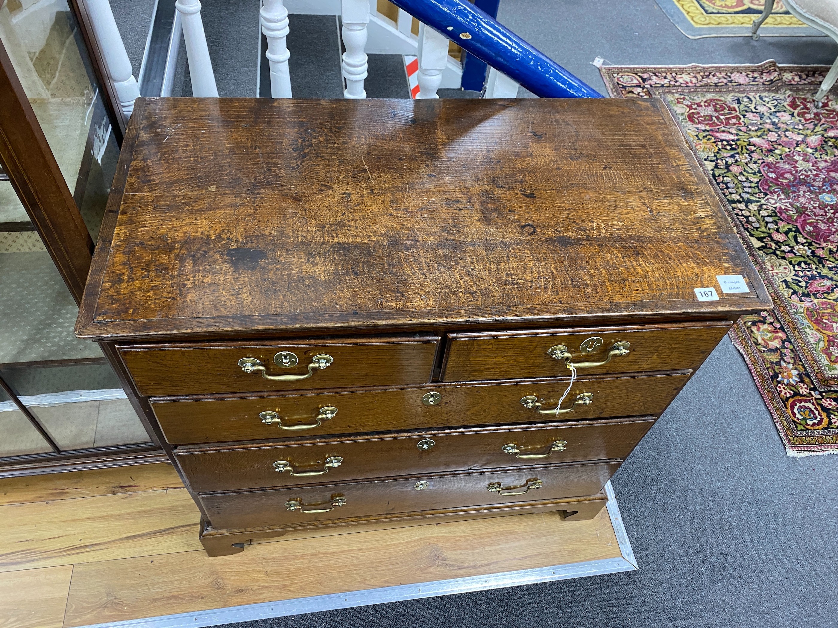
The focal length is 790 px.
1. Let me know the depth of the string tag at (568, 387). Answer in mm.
approximately 1192 mm
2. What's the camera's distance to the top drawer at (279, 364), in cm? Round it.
approximately 105 cm
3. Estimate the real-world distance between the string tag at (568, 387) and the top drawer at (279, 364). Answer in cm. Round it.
approximately 44 cm
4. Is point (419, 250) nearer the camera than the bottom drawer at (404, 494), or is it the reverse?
point (419, 250)
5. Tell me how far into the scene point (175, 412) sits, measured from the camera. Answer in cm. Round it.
approximately 111 cm
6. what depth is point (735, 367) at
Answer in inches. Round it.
approximately 78 in
